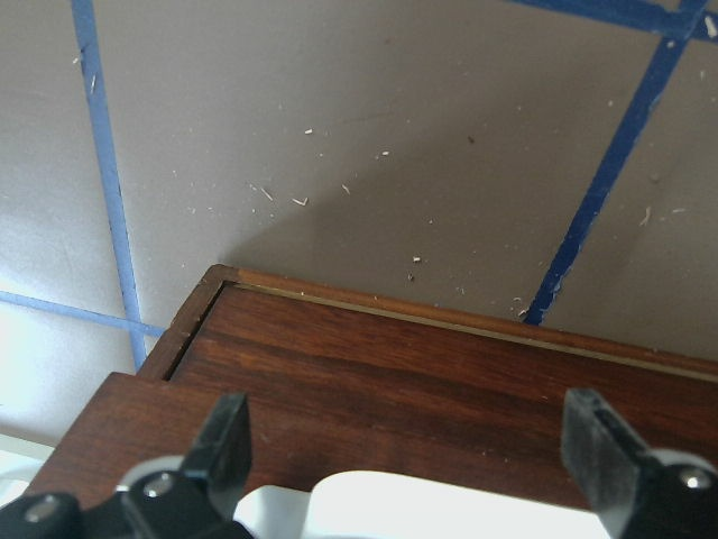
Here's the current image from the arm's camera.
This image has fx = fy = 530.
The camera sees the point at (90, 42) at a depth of 0.23 m.
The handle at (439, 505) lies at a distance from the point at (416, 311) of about 0.12 m.
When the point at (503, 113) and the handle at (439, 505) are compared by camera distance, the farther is the point at (503, 113).
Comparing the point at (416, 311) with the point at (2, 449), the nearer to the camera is the point at (416, 311).
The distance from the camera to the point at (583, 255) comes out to 0.26 m.
